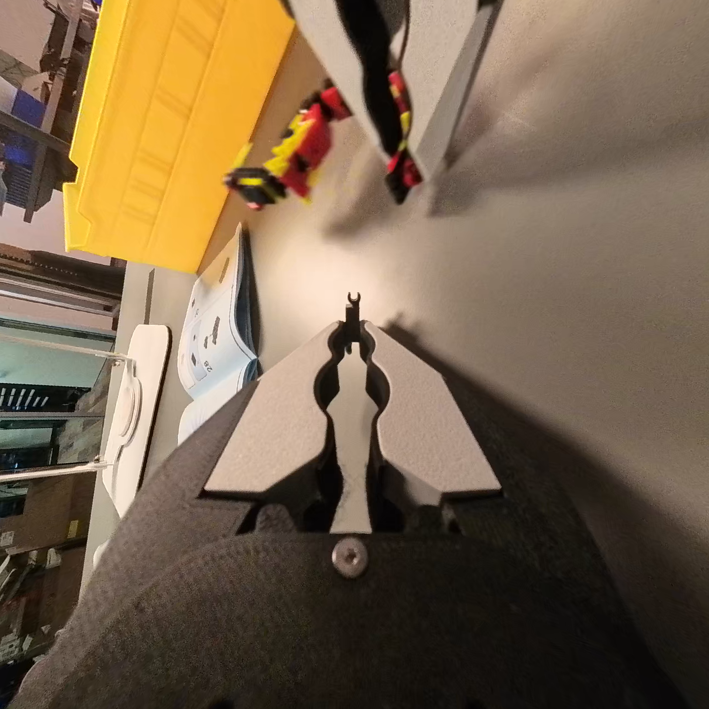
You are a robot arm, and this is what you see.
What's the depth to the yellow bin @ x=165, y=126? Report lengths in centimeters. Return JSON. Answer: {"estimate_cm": 23.8}
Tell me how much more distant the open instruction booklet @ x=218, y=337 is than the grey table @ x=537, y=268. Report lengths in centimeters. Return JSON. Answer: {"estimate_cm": 12.2}
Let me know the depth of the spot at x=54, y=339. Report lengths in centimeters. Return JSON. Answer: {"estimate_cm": 323.5}
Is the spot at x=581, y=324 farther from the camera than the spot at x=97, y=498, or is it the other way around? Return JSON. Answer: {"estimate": "spot at x=97, y=498"}
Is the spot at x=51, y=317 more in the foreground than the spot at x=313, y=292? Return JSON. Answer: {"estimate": false}
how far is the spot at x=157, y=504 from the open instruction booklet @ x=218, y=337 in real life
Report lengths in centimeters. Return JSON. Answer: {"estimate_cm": 18.6}
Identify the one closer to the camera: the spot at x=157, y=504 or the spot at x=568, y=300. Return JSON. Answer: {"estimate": "spot at x=157, y=504"}
